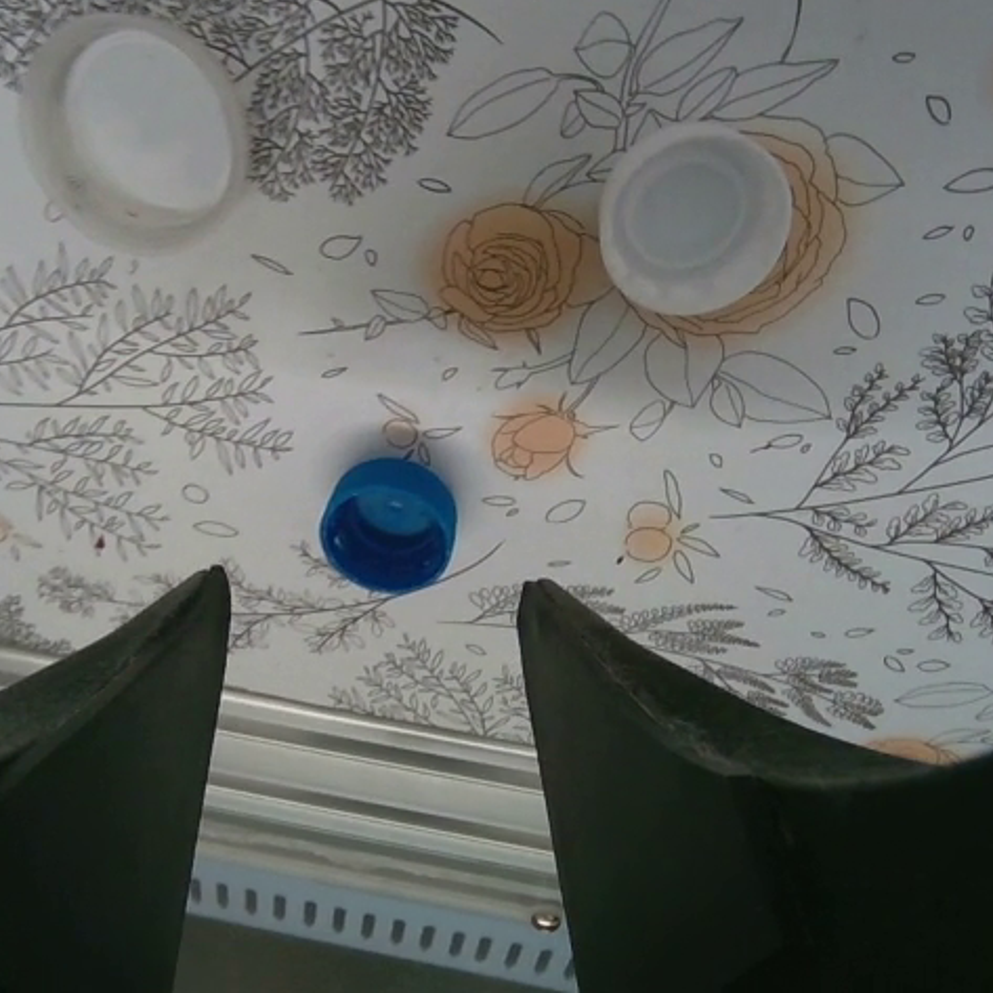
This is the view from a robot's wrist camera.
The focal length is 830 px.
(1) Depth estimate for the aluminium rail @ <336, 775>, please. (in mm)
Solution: Estimated at 263mm.
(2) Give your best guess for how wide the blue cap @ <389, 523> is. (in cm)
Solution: My estimate is 3.1cm.
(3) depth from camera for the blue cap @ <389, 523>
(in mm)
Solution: That's 197mm.
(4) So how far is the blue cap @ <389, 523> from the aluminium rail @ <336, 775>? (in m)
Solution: Looks like 0.107m.
